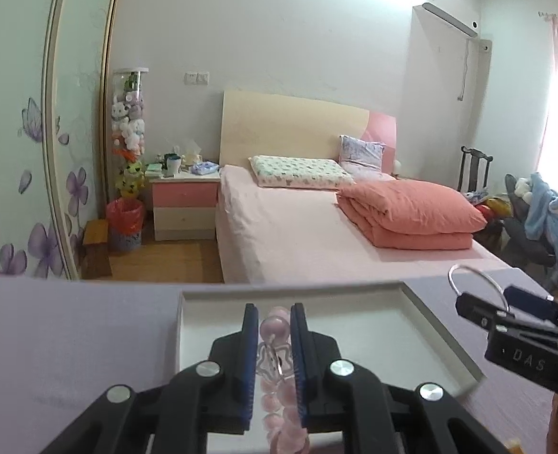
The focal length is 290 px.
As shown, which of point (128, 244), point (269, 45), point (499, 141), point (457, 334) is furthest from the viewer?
point (499, 141)

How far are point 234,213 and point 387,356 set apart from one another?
1226mm

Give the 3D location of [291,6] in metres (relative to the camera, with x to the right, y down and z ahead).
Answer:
(0.100, -1.694, 1.776)

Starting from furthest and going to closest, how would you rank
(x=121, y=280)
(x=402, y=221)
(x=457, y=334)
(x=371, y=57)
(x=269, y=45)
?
(x=371, y=57) → (x=269, y=45) → (x=121, y=280) → (x=402, y=221) → (x=457, y=334)

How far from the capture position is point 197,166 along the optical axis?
1947 millimetres

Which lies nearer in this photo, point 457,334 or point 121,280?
point 457,334

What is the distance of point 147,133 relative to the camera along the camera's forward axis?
6.262 feet

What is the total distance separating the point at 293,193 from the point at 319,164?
1.523ft

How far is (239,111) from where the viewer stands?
1982 millimetres

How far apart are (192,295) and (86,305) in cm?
15.4

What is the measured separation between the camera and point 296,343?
0.094m

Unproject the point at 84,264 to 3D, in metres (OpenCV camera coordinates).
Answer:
(-1.158, 0.211, 1.462)

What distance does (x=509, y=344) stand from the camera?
112mm

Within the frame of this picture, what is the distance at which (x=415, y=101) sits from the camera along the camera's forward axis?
236.6 cm

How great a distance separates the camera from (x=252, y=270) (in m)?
1.041

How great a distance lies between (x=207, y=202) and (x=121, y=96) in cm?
95.7

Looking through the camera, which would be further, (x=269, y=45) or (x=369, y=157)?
(x=369, y=157)

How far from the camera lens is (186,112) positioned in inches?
76.33

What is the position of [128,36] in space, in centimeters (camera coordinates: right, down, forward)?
(-106.3, -137.8, 156.3)

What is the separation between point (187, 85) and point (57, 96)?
1018 mm

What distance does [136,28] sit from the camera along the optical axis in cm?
155.7

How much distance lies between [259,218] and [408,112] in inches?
76.36

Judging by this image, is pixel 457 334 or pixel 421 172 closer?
pixel 457 334
